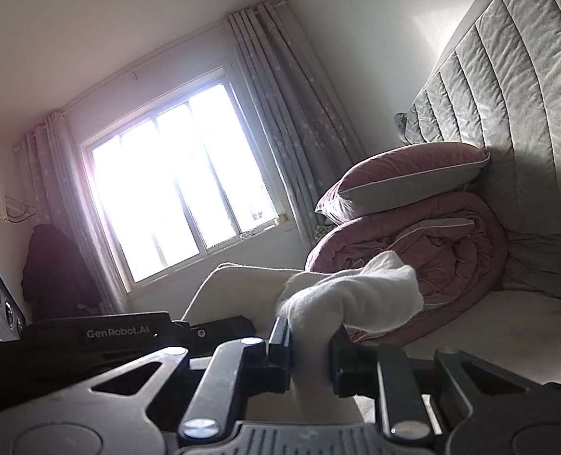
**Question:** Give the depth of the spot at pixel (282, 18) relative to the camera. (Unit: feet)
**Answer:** 8.4

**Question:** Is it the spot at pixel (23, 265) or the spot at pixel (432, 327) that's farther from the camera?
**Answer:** spot at pixel (23, 265)

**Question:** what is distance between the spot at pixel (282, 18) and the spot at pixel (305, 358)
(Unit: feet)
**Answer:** 9.9

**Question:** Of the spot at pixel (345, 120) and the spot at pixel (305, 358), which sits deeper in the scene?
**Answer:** spot at pixel (345, 120)

